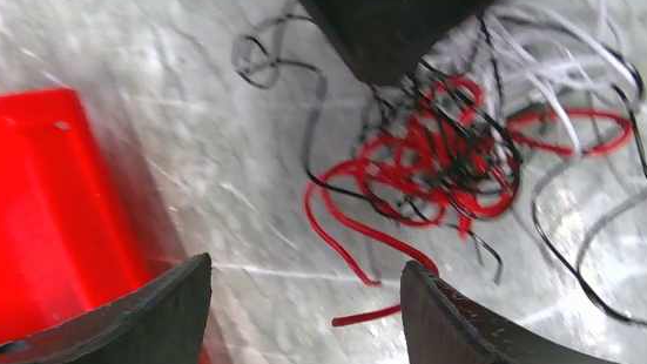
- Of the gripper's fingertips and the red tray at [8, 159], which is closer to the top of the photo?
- The red tray at [8, 159]
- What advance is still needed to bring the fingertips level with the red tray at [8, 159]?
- 0.075 m
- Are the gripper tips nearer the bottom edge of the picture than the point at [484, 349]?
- No
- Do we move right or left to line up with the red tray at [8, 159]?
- Left
